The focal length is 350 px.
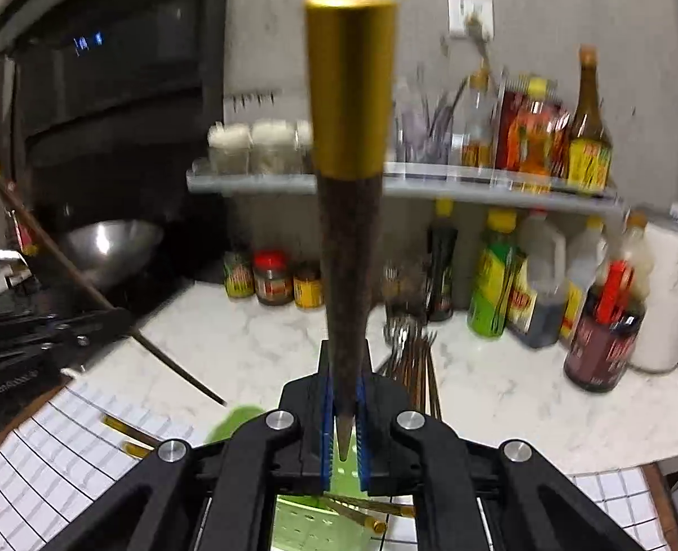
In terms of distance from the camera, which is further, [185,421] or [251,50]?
[251,50]

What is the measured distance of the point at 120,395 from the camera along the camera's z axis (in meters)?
0.462

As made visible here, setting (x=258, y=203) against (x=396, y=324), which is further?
(x=258, y=203)

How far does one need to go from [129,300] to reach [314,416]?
0.756m

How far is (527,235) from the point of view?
570 mm

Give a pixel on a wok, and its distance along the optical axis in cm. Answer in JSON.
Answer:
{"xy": [113, 241], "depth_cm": 79.1}

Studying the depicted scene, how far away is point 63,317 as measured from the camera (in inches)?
6.11

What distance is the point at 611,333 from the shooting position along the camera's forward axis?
1.330ft

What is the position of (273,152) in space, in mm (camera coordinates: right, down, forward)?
(-119, -221, 595)

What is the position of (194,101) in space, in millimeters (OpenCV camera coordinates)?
(-312, -372, 634)

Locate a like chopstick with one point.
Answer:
(350, 230)

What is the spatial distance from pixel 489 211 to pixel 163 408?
2.114 ft

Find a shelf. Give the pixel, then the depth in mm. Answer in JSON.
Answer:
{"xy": [395, 185], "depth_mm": 529}

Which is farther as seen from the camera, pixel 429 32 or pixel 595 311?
pixel 429 32

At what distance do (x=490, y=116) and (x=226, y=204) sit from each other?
23.06 inches

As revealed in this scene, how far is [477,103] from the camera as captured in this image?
1.648 ft

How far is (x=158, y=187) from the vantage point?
75.0 cm

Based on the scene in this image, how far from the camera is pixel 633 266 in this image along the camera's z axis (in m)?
0.377

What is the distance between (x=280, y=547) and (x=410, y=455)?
31.5cm

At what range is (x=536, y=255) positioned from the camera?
0.564 m

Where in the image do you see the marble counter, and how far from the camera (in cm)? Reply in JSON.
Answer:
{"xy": [508, 399], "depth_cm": 47.1}
